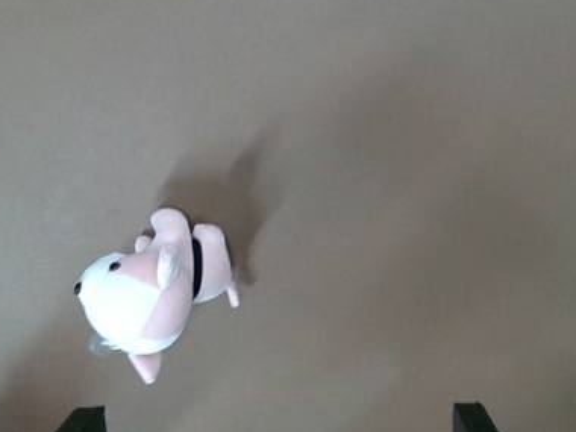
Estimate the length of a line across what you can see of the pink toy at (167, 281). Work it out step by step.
Real span ≈ 18.0 cm
Edge pixels: (102, 341), (222, 232)
Apparent span = √((222 − 102)² + (341 − 232)²) = 162 px
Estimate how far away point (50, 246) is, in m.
0.726
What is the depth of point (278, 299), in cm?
74.7
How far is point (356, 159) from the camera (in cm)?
65.3
